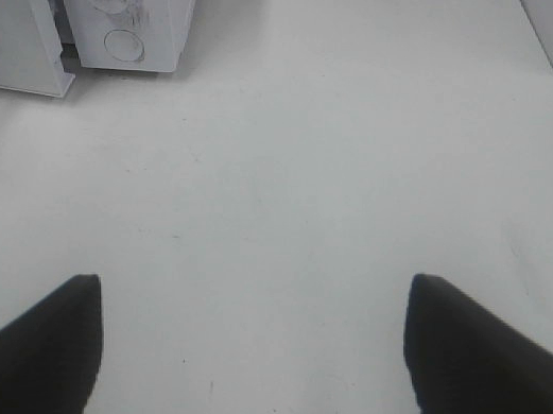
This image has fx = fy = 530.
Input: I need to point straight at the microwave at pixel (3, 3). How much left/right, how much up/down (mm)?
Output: 204 left; 46 up
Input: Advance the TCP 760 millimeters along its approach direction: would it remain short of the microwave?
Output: No
